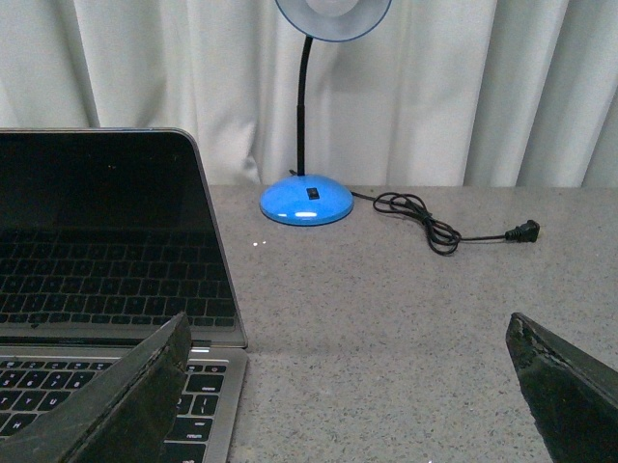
Query: what is distance of the spot at pixel [356, 340] to the camera
Use a full sentence.
Result: In this image, the depth of the spot at pixel [356, 340] is roughly 35.6cm.
Query: Which is nearer to us in this shot, the spot at pixel [207, 45] or the spot at pixel [133, 294]? Use a full sentence.
Result: Comparing how far the spot at pixel [207, 45] and the spot at pixel [133, 294] are from the camera, the nearer is the spot at pixel [133, 294].
Query: Does the spot at pixel [580, 441] appear closer to the camera than the spot at pixel [568, 57] in this picture?
Result: yes
Query: What distance separates the spot at pixel [218, 353] from the camera? Use a full sentence.
Result: From the viewpoint of this photo, the spot at pixel [218, 353] is 33.1cm away.
Query: Estimate depth: the spot at pixel [260, 68]. Use a full sentence.
Result: The distance between the lens and the spot at pixel [260, 68] is 57.6cm.
Query: The spot at pixel [568, 57] and the spot at pixel [580, 441]: distance? Use a full sentence.
Result: The estimated distance from the spot at pixel [580, 441] to the spot at pixel [568, 57] is 66.9cm.
Query: Using depth, how far is the spot at pixel [207, 45] from the spot at pixel [260, 68]? Use a full sentence.
Result: As the crow flies, the spot at pixel [207, 45] to the spot at pixel [260, 68] is 8.2cm.
